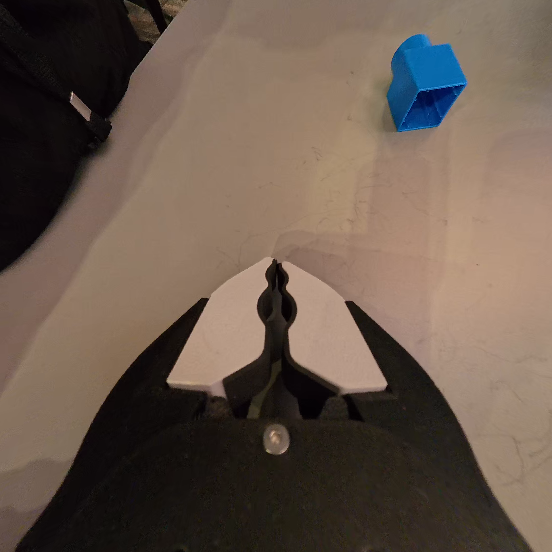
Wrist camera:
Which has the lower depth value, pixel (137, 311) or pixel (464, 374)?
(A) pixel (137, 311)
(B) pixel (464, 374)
B
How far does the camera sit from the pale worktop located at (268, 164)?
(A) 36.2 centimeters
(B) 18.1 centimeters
B
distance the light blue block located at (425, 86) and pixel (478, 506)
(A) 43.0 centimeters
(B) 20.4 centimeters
B
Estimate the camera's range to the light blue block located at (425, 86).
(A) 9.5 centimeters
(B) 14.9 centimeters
B
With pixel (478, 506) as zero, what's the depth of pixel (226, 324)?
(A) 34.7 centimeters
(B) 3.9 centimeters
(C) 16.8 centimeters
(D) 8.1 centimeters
B
